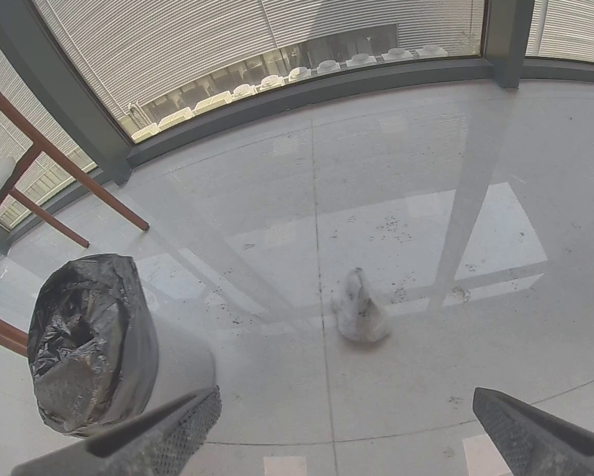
Operator: Which is more close to camera, the point at [211, 444] or the point at [422, 455]?
A: the point at [211, 444]
B: the point at [422, 455]
Robot: B
Operator: Along the viewing direction, how far away is the point at [241, 379]?
A: 24.6 centimetres
B: 43.9 centimetres
C: 78.5 centimetres
Robot: B
Operator: Camera-to-point at [382, 445] range?
A: 65.6 centimetres
B: 30.5 centimetres
Robot: B
Operator: Give me the range from the camera to the point at [328, 300].
A: 45.7 centimetres
B: 23.0 centimetres
Robot: A
Operator: How far are the point at [241, 379] and the point at [382, 445] from each other?
A: 8.2 centimetres
B: 46.8 centimetres
C: 26.1 centimetres
D: 14.6 centimetres
Robot: C
Operator: Any idea how far the point at [422, 455] is from the point at [572, 283]?
A: 25.3 centimetres
B: 37.7 centimetres
Robot: B
Operator: How far into the scene is the point at [572, 283], counting from the camera?
A: 29.5 centimetres
B: 15.8 centimetres
C: 8.4 centimetres
Robot: A
